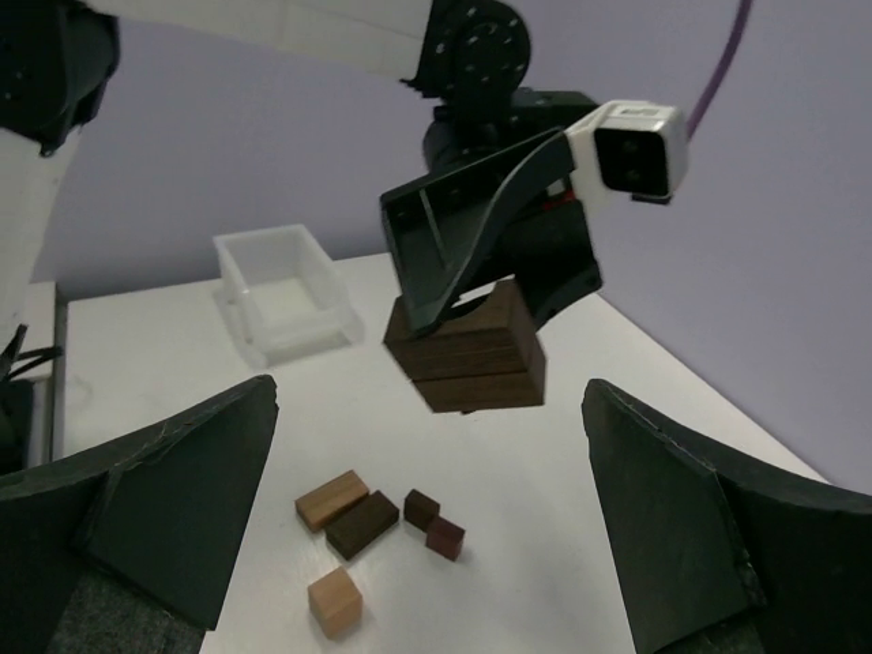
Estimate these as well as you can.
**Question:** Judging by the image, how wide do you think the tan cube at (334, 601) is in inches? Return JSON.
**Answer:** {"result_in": 1.4}

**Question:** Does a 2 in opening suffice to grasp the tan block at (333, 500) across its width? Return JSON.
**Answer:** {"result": true}

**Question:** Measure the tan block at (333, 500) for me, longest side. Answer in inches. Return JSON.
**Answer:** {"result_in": 2.4}

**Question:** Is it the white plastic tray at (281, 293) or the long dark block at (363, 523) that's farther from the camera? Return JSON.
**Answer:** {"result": "white plastic tray"}

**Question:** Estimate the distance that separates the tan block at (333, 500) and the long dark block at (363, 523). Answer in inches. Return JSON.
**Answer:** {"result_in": 1.4}

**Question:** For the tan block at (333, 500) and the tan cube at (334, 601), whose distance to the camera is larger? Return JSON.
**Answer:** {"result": "tan block"}

